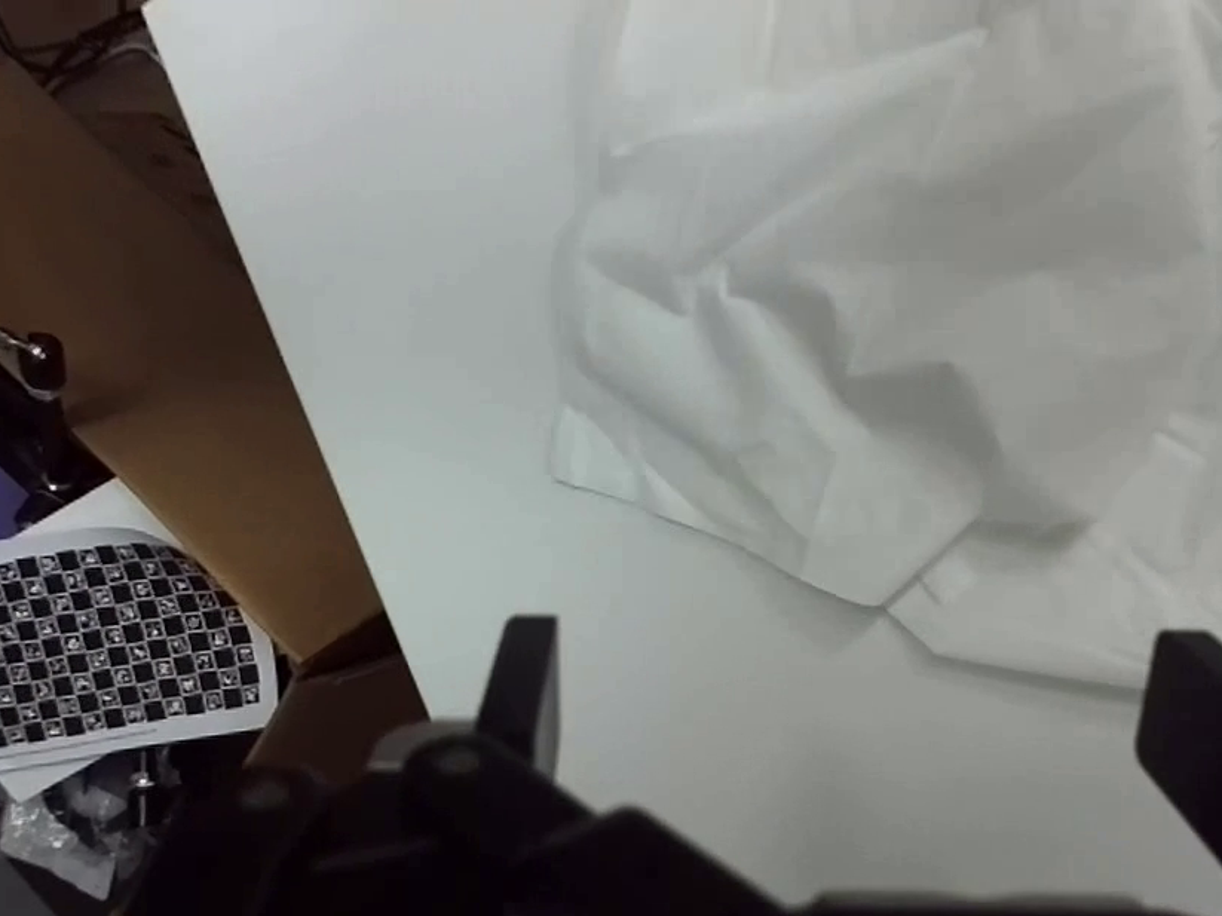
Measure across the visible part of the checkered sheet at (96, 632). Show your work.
Physical span: about 20.4 cm
Edges: (80, 531), (115, 748)
Span in pixels = sqrt((115 - 80)^2 + (748 - 531)^2) = 220 px
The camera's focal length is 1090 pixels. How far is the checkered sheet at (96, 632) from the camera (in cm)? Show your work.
Distance from the camera = focal length * physical span / span in pixels = 1090 * 20.4 / 220 = 101.1 cm
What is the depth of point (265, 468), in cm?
97.7
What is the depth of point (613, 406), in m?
0.411
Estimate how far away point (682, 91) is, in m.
0.362
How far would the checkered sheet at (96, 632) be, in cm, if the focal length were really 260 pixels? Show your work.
Distance from the camera = focal length * physical span / span in pixels = 260 * 20.4 / 220 = 24.1 cm
